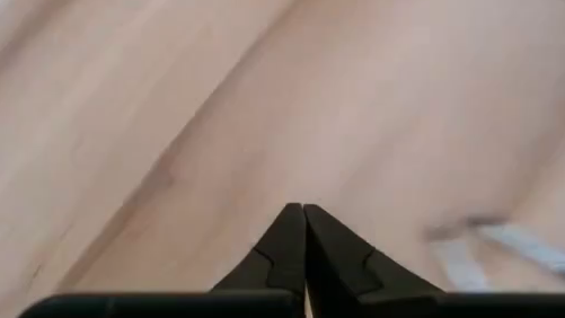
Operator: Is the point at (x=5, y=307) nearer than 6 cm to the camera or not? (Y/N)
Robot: N.
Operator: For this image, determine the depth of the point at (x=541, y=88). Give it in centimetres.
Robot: 16.9
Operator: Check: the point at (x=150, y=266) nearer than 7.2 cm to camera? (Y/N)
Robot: N.
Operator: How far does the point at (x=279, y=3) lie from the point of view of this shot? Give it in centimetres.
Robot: 15.6
